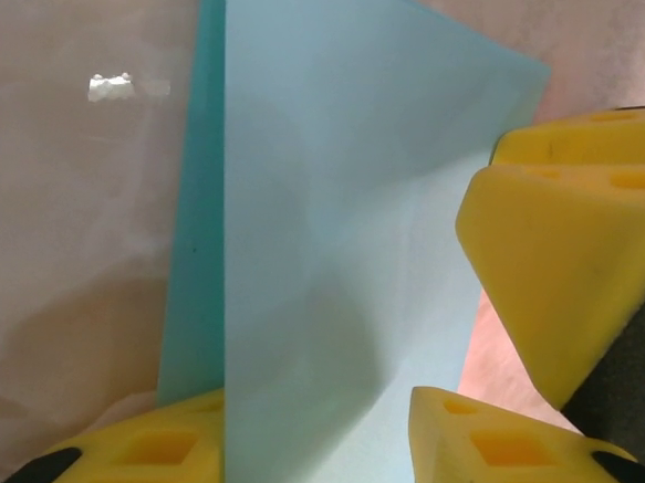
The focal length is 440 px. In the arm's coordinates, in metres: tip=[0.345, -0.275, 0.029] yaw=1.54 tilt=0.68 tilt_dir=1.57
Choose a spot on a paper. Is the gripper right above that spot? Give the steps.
Paper: pixel (368, 104)
Going straight down, the gripper lands at: (310, 382)
Gap right in the image ~ 0.016 m
Gap up in the image ~ 0.061 m
Image right, in the arm's axes = (cos(yaw), sin(yaw)) = (cos(1.54), sin(1.54)) = (0.031, 1.000)
Image up, in the arm's axes = (-sin(yaw), cos(yaw)) = (-1.000, 0.031)
Move = gap right * image right + gap up * image up = 0.016 * (0.031, 1.000) + 0.061 * (-1.000, 0.031) = (-0.061, 0.018) m
Goal = tip + move = (0.345, -0.275) + (-0.061, 0.018) = (0.284, -0.257) m
Length of the move = sqrt((-0.061)**2 + 0.018**2) = 0.064 m
Lined up (within 0.02 m)? 0.064 >= 0.02, so no
